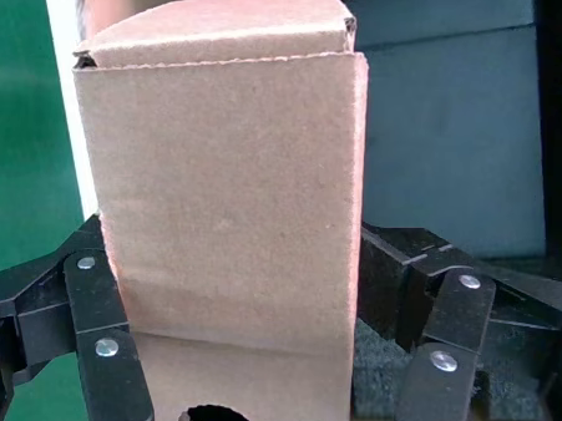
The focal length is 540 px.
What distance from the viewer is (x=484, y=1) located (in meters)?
0.390

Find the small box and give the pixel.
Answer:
(226, 155)

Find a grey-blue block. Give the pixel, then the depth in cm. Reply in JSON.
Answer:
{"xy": [449, 130], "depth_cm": 42.5}

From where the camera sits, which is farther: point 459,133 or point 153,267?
point 459,133

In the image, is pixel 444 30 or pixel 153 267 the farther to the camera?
pixel 444 30

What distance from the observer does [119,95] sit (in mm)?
102

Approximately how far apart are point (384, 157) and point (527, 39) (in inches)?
4.99

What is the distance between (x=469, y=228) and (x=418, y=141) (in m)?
0.079

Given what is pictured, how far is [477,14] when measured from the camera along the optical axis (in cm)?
39.3

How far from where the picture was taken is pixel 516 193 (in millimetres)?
428

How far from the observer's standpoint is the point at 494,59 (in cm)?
40.5

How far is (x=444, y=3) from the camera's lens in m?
0.395

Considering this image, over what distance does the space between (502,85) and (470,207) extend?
9.3cm

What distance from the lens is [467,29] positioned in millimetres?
397

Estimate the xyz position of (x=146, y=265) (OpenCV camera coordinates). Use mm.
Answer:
(-30, 12, 118)

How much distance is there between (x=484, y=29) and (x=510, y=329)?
1.077 feet

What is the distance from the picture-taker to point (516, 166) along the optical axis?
42.3cm

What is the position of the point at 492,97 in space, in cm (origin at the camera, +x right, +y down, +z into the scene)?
(15.1, -8.2, 41.3)
